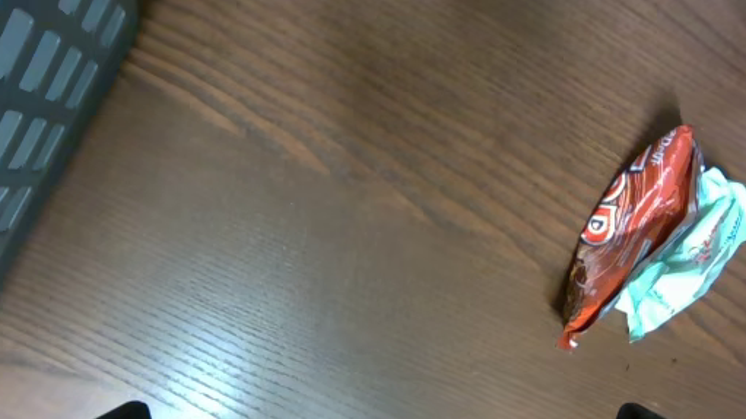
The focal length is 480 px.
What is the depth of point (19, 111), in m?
0.226
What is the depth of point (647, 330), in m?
0.315
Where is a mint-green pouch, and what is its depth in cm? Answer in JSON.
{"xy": [670, 281], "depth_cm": 30.1}
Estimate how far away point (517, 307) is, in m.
0.334
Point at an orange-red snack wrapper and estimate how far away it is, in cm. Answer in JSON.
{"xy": [647, 208], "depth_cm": 31.0}
